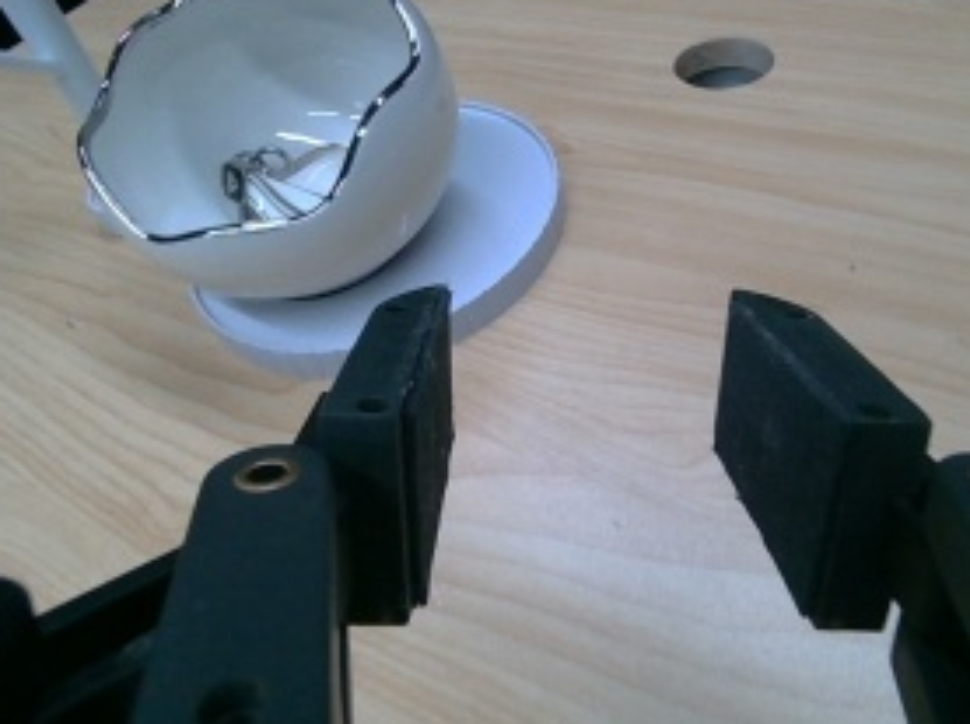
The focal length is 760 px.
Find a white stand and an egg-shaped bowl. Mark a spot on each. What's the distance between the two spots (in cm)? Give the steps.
White stand: at (492, 229), depth ~ 30.9 cm
Egg-shaped bowl: at (281, 124), depth ~ 33.0 cm
Gap in the image plane ~ 10.4 cm
Depth gap = 33.0 - 30.9 = 2.1 cm
Straight-line distance = sqrt(gap in the image plane**2 + depth gap**2) = sqrt(10.4**2 + 2.1**2) = 10.6 cm
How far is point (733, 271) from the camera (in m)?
0.289
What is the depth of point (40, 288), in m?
0.369
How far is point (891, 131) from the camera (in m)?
0.326
